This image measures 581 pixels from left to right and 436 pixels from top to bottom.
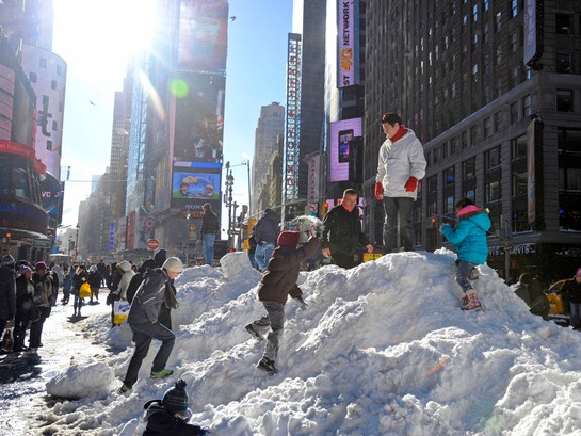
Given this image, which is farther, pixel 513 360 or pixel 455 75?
pixel 455 75

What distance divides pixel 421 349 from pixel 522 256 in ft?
112

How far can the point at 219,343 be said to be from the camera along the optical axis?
28.6 ft

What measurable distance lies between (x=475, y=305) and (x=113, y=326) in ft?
36.6

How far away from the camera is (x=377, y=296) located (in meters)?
6.95

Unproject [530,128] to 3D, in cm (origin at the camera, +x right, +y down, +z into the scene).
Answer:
(1587, -592, 3459)

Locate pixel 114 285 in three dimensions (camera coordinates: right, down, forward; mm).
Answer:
(-5631, 2152, 16969)

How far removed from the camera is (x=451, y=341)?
5500 millimetres

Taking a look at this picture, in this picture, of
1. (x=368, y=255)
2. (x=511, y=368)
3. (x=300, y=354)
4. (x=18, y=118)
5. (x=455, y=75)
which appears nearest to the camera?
(x=511, y=368)

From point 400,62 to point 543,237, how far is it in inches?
1413

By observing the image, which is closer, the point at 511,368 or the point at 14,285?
the point at 511,368

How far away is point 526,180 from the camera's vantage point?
36.6 m

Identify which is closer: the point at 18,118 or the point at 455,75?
the point at 455,75

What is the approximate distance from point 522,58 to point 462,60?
10.3 metres

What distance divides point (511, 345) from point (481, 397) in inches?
37.6

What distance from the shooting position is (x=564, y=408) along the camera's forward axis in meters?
4.03

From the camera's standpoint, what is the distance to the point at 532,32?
114ft

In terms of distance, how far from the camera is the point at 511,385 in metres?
4.61

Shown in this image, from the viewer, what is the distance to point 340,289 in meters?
7.73

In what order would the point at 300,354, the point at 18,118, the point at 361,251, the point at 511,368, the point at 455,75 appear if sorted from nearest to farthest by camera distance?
the point at 511,368
the point at 300,354
the point at 361,251
the point at 455,75
the point at 18,118

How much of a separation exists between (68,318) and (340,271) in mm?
15639

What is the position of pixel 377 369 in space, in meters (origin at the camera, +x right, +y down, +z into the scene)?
(0.91, 1.57, 5.46)

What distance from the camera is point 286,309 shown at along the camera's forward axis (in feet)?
26.8
